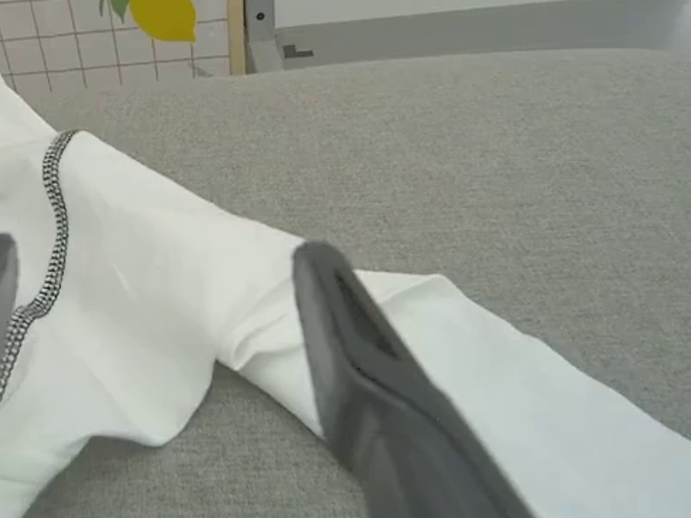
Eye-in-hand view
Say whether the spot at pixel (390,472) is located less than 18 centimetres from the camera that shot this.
Yes.

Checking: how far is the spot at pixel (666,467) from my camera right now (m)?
0.221 metres.

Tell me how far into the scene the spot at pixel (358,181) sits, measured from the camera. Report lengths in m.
0.311 metres.

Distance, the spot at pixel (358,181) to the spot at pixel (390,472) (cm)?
23.5 centimetres.

